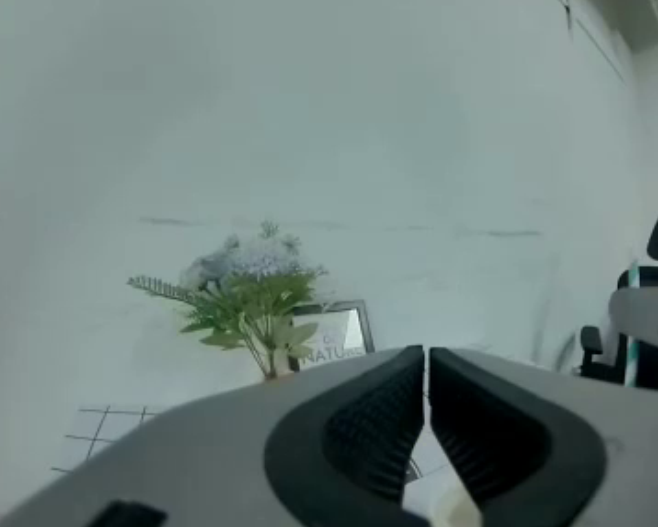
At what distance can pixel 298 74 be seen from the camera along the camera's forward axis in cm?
44.9

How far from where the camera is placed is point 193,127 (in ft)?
1.396

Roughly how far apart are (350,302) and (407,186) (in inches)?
10.50

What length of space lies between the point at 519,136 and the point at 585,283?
82.2 centimetres

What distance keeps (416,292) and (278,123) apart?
1.462 feet

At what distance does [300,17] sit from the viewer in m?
0.422

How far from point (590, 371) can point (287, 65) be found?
147.9 centimetres

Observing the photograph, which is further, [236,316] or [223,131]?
[223,131]

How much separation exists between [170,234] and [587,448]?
0.518m

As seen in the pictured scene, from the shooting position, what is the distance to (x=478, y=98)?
22.38 inches

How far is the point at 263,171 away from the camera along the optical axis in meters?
0.471

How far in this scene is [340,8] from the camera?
434 mm

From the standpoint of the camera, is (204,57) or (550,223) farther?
(550,223)

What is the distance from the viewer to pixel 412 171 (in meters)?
0.551

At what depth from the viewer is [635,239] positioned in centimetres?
114.0

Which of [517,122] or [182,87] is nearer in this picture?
[182,87]

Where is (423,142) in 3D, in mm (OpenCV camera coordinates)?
(198, -267, 547)

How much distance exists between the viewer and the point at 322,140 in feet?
1.601

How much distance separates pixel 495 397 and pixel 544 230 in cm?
95.6

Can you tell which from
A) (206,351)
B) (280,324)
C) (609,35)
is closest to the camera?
(280,324)

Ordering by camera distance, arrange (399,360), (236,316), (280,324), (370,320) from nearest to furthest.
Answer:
(399,360), (236,316), (280,324), (370,320)

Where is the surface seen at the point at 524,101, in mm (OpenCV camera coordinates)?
(586, -505, 619)

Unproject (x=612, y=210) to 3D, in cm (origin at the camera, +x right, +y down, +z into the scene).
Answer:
(147.2, -22.7, 94.4)
